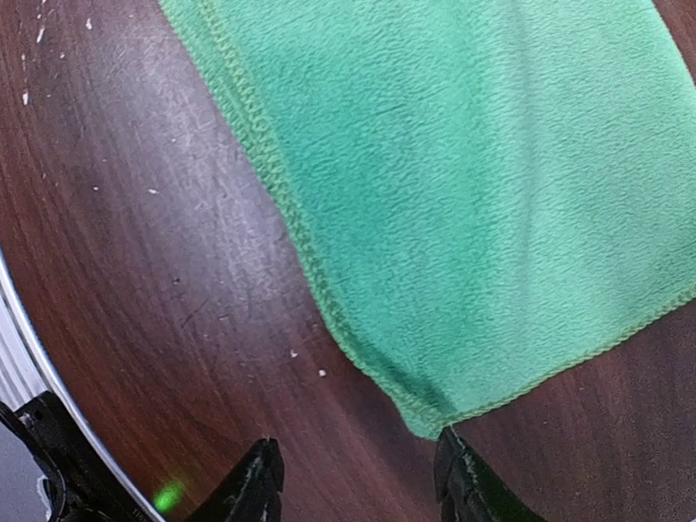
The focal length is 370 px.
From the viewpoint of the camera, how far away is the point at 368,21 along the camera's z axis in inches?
3.81

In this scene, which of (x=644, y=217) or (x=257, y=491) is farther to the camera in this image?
(x=644, y=217)

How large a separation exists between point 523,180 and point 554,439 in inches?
3.91

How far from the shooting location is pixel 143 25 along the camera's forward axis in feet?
0.358

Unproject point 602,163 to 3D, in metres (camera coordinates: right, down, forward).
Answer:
(0.080, -0.031, 0.095)

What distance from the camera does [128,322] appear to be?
0.439 ft

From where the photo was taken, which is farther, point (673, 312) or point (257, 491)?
point (673, 312)

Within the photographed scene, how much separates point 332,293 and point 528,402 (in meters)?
0.080

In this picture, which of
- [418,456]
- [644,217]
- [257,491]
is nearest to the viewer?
[257,491]

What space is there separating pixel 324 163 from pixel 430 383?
7.5cm

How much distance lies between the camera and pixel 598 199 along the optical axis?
0.319 feet

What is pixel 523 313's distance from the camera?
0.341 ft

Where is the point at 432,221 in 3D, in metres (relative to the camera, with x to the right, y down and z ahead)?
(0.024, -0.011, 0.104)

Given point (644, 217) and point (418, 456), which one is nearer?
point (644, 217)

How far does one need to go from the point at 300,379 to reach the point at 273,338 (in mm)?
18

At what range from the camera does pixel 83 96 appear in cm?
11.8

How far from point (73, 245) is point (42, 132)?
0.190 ft

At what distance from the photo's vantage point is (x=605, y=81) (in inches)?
3.54

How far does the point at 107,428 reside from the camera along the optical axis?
0.496 ft

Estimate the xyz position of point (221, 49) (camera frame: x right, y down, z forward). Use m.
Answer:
(-0.043, -0.071, 0.106)

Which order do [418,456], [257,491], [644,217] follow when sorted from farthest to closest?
1. [418,456]
2. [644,217]
3. [257,491]

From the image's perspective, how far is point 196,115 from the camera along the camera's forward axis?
0.372 feet

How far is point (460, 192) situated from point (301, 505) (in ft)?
0.473
